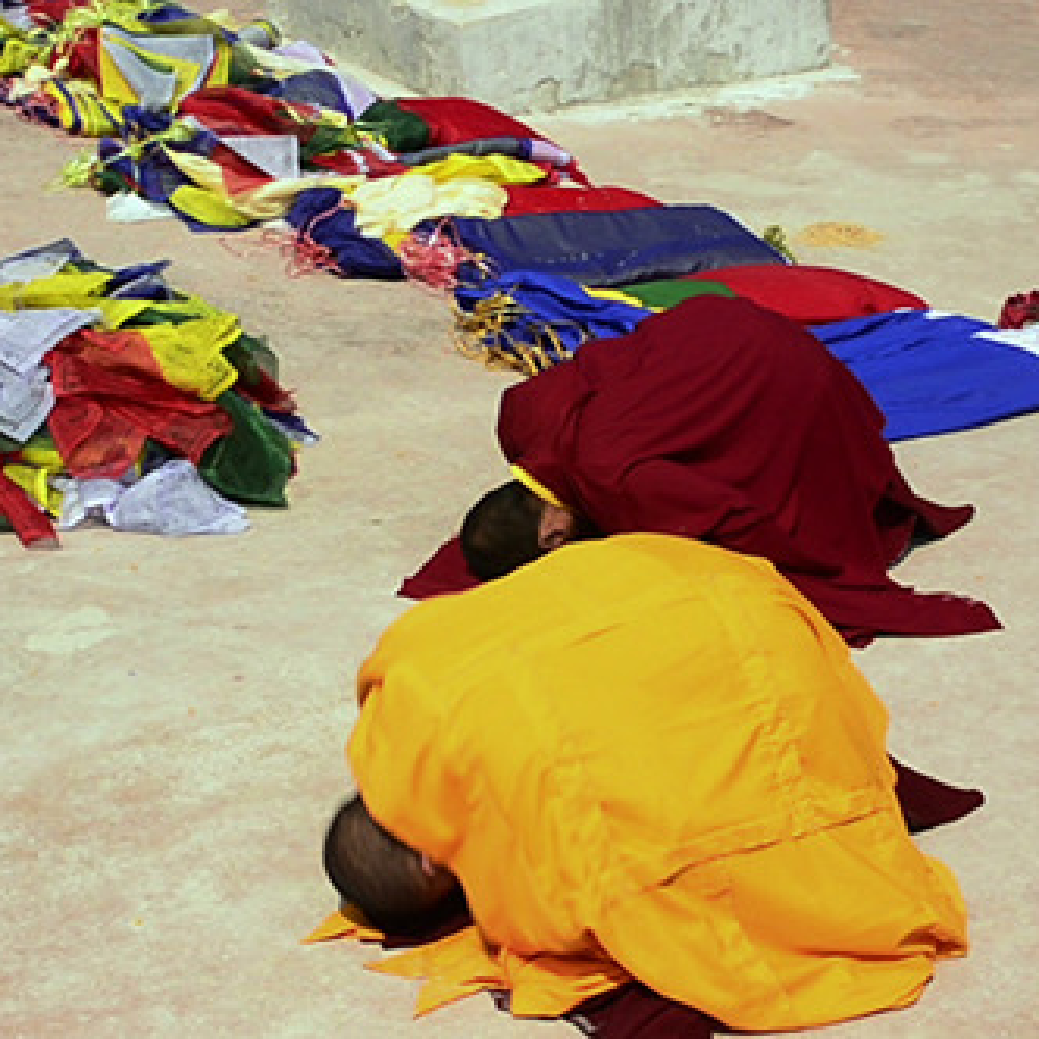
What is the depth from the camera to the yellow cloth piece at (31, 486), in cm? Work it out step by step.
Opposite edges: (6, 463), (59, 515)
True size across the view ≈ 19.1 cm
Apparent size = √((59 − 6)² + (515 − 463)²) = 74 px
Focal length ≈ 2060 px
Depth = focal length × true size / apparent size = 2060 × 19.1 / 74 = 531.7 cm
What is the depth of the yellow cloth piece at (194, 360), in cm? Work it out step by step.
Opposite edges: (133, 330), (243, 330)
True size across the view ≈ 29.3 cm
Apparent size = 243 − 133 = 110 px
Depth = focal length × true size / apparent size = 2060 × 29.3 / 110 = 548.7 cm
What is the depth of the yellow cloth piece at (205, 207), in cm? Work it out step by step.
Opposite edges: (168, 198), (255, 225)
True size across the view ≈ 35.0 cm
Apparent size = √((255 − 168)² + (225 − 198)²) = 91 px
Depth = focal length × true size / apparent size = 2060 × 35.0 / 91 = 792.3 cm
